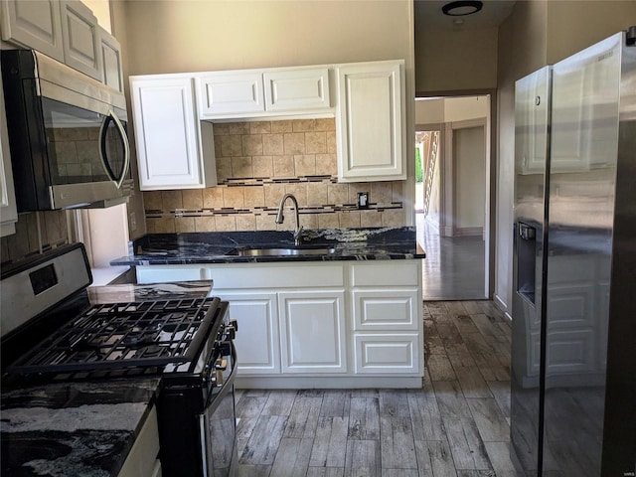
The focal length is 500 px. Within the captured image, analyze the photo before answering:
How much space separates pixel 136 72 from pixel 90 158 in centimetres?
197

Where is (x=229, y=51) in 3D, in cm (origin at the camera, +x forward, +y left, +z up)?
(346, 62, 130)

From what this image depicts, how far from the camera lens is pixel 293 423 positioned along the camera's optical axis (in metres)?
2.83

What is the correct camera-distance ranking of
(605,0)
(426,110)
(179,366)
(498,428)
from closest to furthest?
(179,366) < (498,428) < (605,0) < (426,110)

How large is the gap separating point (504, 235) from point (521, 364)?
2543 millimetres

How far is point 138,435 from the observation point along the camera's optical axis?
3.73ft

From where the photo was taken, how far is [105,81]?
2207 millimetres

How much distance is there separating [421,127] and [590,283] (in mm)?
7533

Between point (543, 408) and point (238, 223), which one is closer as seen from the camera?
point (543, 408)

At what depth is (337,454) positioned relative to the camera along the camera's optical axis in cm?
252

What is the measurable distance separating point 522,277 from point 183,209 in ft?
8.04

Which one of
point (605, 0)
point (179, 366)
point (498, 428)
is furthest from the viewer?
point (605, 0)

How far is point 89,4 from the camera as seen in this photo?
3.22m

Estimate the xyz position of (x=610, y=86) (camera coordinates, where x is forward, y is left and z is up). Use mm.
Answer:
(1408, -827, 428)

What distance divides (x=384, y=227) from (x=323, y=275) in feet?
2.46

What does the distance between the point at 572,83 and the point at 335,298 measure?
1.86m

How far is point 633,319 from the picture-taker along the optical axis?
1.43 metres

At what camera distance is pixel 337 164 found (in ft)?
11.4

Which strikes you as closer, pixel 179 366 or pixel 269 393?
pixel 179 366

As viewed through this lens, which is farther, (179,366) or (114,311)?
(114,311)

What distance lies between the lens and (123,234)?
11.0 ft

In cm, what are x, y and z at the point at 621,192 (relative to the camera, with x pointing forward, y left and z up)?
(139, -85, 13)

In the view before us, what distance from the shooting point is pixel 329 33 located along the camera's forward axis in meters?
3.40
